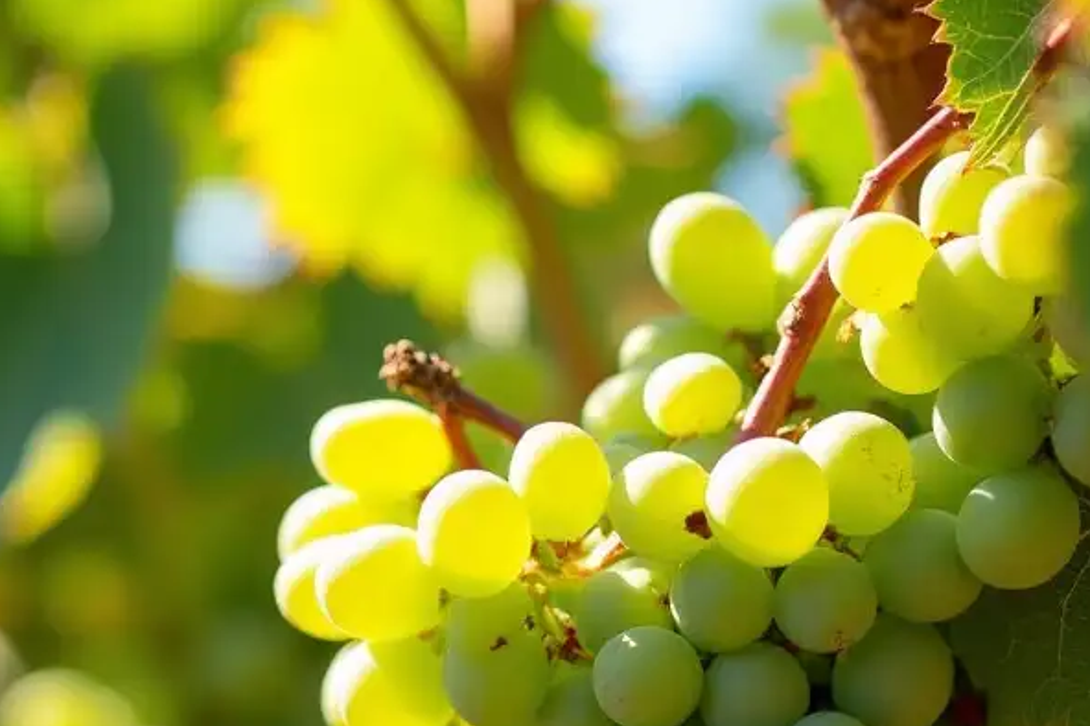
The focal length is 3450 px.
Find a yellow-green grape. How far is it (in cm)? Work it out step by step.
Location: (380, 448)
Opposite edges: (310, 444), (452, 452)
Size in pixels = sqrt((452 - 310)**2 + (452 - 444)**2) = 142 px
Actual size ~ 1.9 cm
Distance from the camera = focal length * actual size / size in pixels = 3450 * 1.9 / 142 = 46.2 cm
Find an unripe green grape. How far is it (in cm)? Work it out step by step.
Location: (713, 260)
Opposite edges: (669, 203), (766, 328)
Size in pixels = sqrt((766 - 669)**2 + (328 - 203)**2) = 158 px
Actual size ~ 2.1 cm
Distance from the camera = focal length * actual size / size in pixels = 3450 * 2.1 / 158 = 45.9 cm
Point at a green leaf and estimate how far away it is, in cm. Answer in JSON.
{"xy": [4, 336], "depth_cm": 81.4}
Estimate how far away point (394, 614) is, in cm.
44.5
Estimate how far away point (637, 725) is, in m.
0.43
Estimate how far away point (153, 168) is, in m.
0.80
